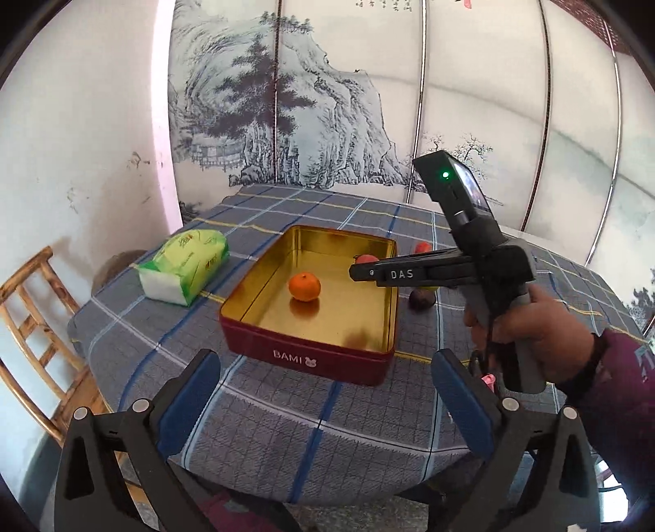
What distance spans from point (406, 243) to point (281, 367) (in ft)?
1.203

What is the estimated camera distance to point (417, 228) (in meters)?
0.571

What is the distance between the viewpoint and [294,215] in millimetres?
591

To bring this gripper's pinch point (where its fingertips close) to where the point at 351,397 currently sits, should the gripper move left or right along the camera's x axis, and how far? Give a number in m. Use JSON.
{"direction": "right", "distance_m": 0.024}

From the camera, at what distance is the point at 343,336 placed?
0.934 feet

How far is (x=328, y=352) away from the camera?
0.698 ft

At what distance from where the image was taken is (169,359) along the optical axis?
0.767ft

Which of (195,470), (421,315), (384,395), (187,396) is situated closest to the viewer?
(187,396)

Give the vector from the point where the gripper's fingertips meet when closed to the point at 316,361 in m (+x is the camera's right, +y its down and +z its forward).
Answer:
(-0.008, 0.042, 0.094)

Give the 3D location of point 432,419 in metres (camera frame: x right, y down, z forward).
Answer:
(0.101, 0.134, 0.197)

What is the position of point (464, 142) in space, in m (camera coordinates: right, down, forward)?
(0.475, -0.467, 0.680)

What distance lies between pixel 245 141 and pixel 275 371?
0.859 m

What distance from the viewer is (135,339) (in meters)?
0.246

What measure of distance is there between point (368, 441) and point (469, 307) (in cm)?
14.3

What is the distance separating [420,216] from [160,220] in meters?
1.095

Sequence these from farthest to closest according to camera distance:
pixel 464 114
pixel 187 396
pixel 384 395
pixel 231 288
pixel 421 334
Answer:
pixel 464 114
pixel 231 288
pixel 421 334
pixel 384 395
pixel 187 396

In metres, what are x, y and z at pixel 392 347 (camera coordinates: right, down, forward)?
(0.058, 0.061, 0.211)

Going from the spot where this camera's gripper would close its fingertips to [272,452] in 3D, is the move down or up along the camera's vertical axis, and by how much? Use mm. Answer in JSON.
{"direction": "down", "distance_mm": 110}

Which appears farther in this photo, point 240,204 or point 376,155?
point 376,155

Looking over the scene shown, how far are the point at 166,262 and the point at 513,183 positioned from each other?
1.037 meters

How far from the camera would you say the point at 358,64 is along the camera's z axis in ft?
1.977

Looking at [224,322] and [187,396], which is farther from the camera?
[224,322]

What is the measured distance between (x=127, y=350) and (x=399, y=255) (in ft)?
1.518

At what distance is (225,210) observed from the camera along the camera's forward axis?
2.004ft

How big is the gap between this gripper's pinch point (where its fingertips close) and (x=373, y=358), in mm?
93

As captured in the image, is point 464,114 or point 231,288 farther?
point 464,114

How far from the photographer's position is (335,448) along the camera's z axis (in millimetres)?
177
